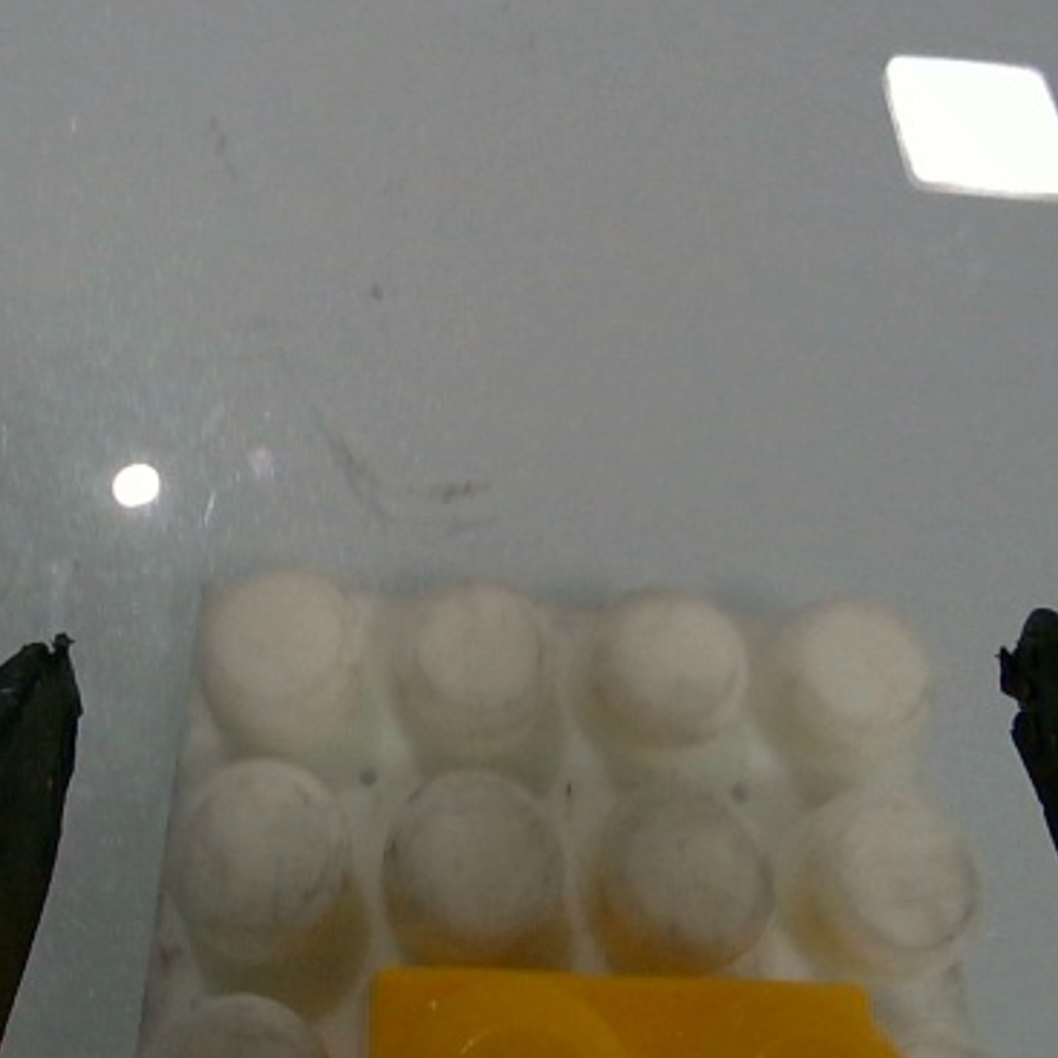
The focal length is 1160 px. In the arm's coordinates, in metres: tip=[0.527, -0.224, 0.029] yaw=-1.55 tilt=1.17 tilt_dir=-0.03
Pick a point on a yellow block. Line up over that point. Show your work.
Yellow block: at (430, 1013)
Where the gripper would land: (405, 842)
Offset right in the image ≈ 0.000 m
Offset up in the image ≈ -0.024 m
Image right, in the arm's axes = (cos(yaw), sin(yaw)) = (cos(-1.55), sin(-1.55)) = (0.021, -1.000)
Image up, in the arm's axes = (-sin(yaw), cos(yaw)) = (1.000, 0.021)
Move = offset right × image right + offset up × image up = 0.000 × (0.021, -1.000) + (-0.024) × (1.000, 0.021) = (-0.024, -0.001) m
New position = tip + move = (0.527, -0.224) + (-0.024, -0.001) = (0.503, -0.225) m
Distance to move = √((-0.024)² + (-0.001)²) = 0.024 m
Lined up before the move (within 0.02 m)? 0.024 ≥ 0.02, so no
